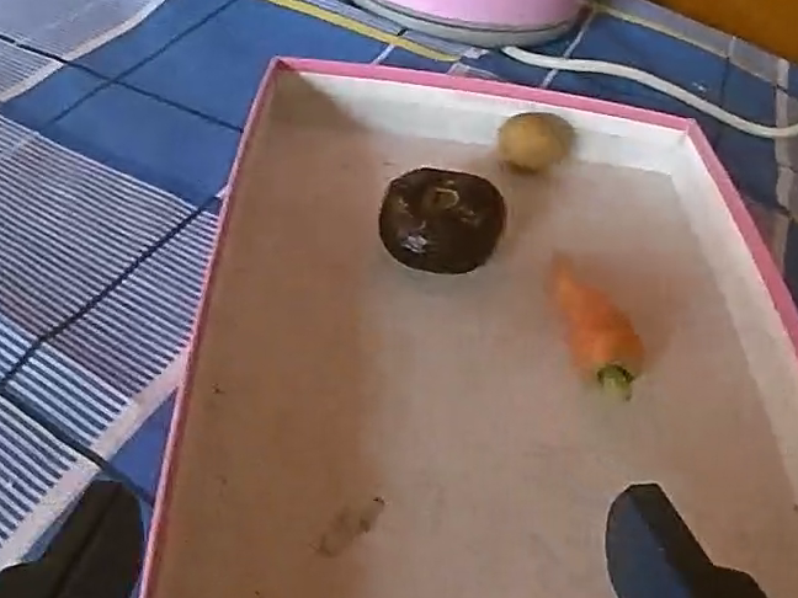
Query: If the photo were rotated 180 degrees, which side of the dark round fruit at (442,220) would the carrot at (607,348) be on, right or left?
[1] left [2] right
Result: [1]
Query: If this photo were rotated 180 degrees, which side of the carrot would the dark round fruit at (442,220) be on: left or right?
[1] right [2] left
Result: [1]
